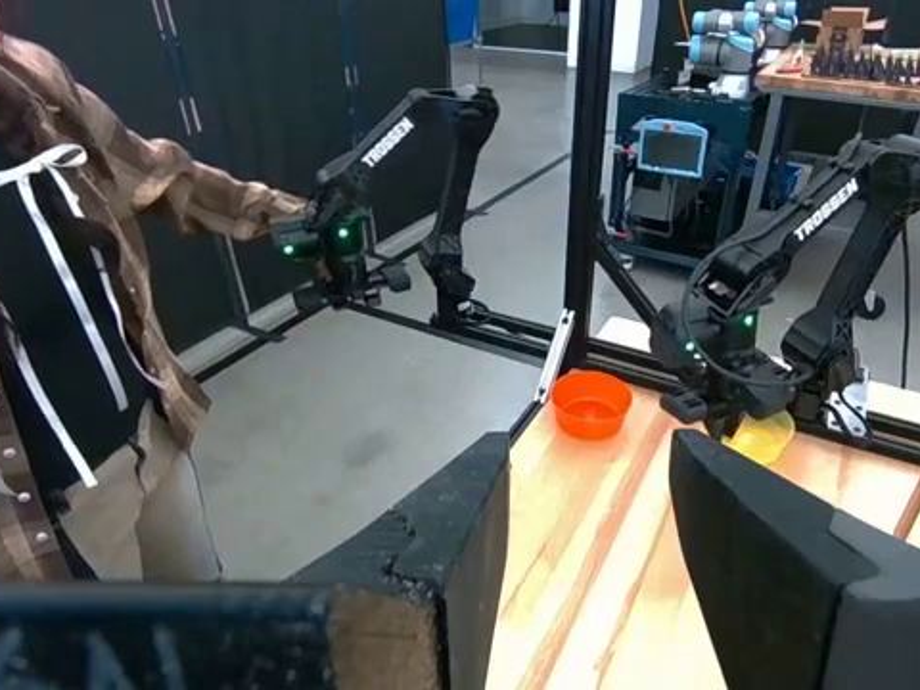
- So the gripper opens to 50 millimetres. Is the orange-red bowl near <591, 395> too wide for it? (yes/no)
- Yes
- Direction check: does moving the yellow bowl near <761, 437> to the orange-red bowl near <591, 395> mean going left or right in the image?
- Left
